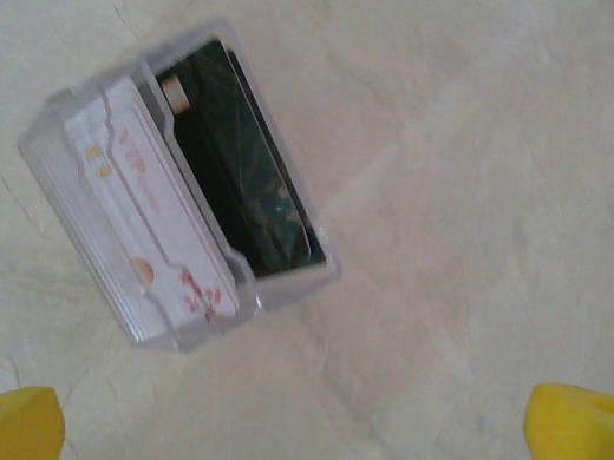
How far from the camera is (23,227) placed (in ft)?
0.618

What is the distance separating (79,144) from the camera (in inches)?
6.89

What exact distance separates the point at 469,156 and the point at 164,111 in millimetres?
191

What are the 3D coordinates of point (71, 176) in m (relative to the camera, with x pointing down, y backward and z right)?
(-0.023, -0.195, -0.102)

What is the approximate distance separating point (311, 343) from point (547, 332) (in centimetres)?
17.2

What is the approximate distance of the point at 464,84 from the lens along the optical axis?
0.916ft

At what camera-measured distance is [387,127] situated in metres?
0.259

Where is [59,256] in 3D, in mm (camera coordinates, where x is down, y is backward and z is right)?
(11, -194, -106)

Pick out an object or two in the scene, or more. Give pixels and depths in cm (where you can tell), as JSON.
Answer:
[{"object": "pale card", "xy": [144, 217], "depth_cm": 17.5}, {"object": "clear sleeve", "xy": [50, 148]}]

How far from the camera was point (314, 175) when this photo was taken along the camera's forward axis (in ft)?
0.791

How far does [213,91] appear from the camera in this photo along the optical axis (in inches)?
6.33

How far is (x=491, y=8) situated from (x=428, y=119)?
0.279 ft

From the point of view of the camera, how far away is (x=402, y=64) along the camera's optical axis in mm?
262

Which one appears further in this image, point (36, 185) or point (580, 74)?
point (580, 74)

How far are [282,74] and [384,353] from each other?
6.28 inches

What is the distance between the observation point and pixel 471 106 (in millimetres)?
282

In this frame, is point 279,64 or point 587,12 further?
point 587,12

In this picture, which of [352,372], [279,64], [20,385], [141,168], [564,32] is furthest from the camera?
[564,32]
